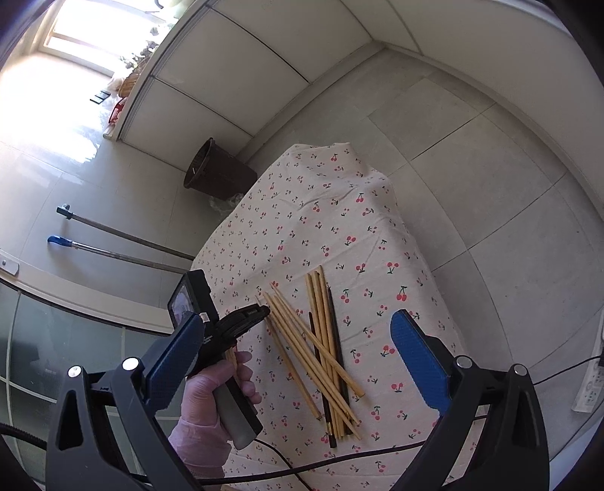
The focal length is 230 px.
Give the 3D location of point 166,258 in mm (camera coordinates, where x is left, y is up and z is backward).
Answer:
(536, -37, -844)

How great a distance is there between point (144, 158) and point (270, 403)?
1.25m

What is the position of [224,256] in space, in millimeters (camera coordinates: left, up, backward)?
(175, -17, -533)

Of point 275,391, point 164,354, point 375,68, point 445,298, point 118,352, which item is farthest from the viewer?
point 375,68

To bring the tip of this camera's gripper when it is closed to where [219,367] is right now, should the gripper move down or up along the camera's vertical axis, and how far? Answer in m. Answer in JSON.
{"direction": "down", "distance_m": 0.093}

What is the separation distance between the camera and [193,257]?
88.3 centimetres

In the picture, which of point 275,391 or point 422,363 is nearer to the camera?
point 422,363

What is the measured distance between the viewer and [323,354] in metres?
0.27

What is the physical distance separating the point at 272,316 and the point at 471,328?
39.7cm

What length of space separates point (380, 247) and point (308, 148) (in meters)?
0.30

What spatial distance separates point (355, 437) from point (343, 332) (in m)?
0.14

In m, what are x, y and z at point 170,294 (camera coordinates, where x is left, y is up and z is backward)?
(0.486, -0.172, -0.779)

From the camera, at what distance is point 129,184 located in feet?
2.77

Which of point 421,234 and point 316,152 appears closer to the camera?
point 316,152

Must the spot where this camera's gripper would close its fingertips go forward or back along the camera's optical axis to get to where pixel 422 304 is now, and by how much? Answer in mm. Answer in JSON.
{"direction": "forward", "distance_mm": 94}

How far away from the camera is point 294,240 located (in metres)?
0.38

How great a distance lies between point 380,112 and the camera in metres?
0.69

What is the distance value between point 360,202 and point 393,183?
1.091ft

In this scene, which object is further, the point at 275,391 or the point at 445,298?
the point at 445,298

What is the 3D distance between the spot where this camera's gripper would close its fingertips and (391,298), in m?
0.16

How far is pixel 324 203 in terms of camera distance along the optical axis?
36.6cm

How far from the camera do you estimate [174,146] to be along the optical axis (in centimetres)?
102.2

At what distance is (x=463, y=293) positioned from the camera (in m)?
0.39

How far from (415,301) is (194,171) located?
112.5cm

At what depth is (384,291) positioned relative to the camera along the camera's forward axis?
258 mm

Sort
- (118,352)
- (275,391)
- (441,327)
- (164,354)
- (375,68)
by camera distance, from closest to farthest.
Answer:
(164,354) → (441,327) → (275,391) → (118,352) → (375,68)

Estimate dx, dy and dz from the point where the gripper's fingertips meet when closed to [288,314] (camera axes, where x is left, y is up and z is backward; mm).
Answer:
(16, -64, -221)
